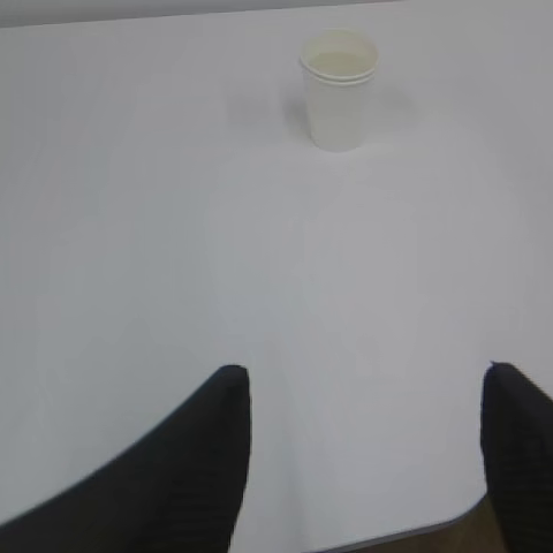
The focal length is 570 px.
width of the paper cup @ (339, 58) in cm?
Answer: 5.4 centimetres
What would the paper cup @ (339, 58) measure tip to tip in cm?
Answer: 10.8 centimetres
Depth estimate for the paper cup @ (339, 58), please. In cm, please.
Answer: 52.1 centimetres
